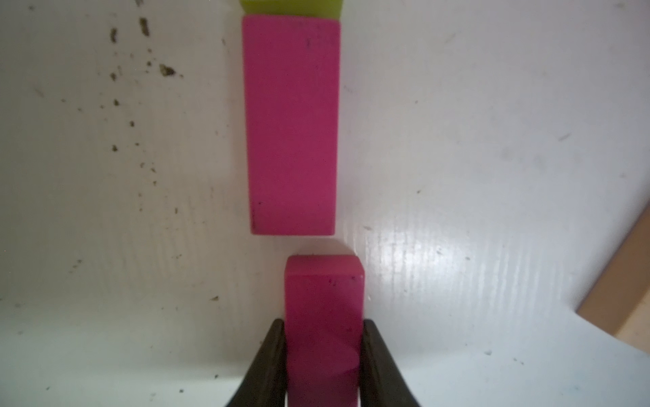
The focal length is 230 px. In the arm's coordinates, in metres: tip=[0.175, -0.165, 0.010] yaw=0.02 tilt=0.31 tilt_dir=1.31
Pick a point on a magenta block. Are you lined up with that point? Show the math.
Magenta block: pixel (324, 292)
Going straight down, the gripper lands at: (324, 330)
Gap right in the image ≈ -0.001 m
Gap up in the image ≈ 0.024 m
Image right, in the arm's axes = (cos(yaw), sin(yaw)) = (cos(0.02), sin(0.02)) = (1.000, 0.020)
Image up, in the arm's axes = (-sin(yaw), cos(yaw)) = (-0.020, 1.000)
Move = gap right * image right + gap up * image up = -0.001 * (1.000, 0.020) + 0.024 * (-0.020, 1.000) = (-0.001, 0.024) m
Goal = tip + move = (0.175, -0.165) + (-0.001, 0.024) = (0.174, -0.141) m
Length of the move = sqrt((-0.001)^2 + 0.024^2) = 0.024 m
Lined up (within 0.02 m)? 0.024 >= 0.02, so no
